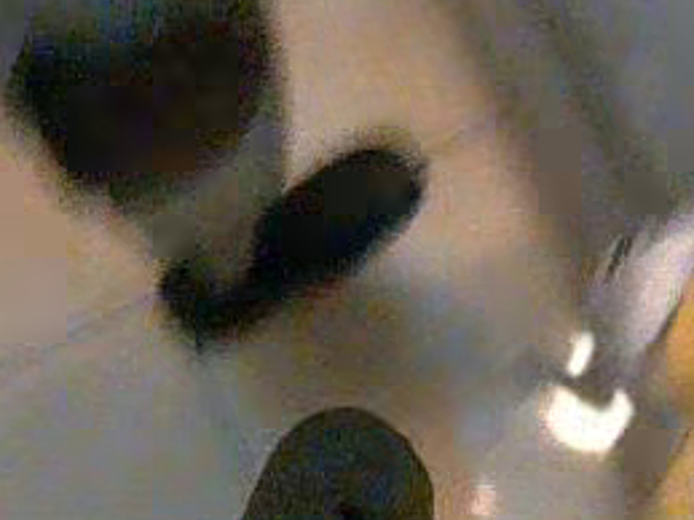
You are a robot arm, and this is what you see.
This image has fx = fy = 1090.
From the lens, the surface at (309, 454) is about 86 millimeters away.
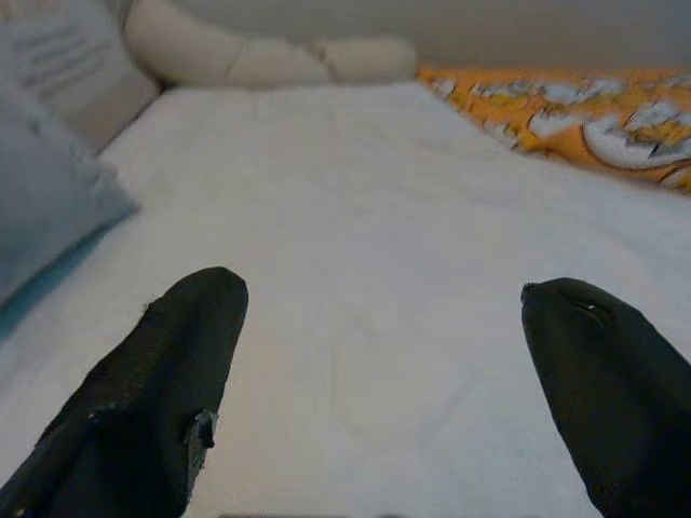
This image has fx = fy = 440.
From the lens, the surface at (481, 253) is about 522 millimeters away.
